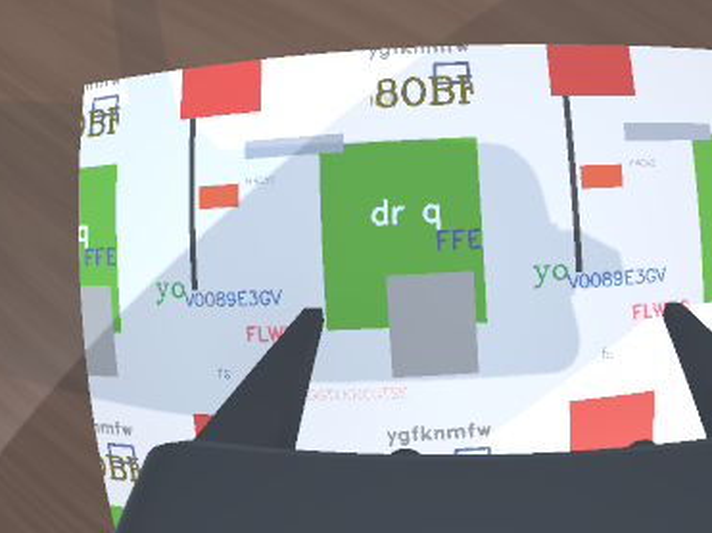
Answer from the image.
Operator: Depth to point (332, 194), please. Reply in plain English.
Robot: 5.8 in, roughly.
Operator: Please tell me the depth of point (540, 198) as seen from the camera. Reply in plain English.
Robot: Close to 5.6 in.
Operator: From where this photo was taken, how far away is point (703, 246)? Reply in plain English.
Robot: Approximately 5.3 in.
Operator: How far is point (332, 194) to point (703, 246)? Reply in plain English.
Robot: That's roughly 4.2 in.
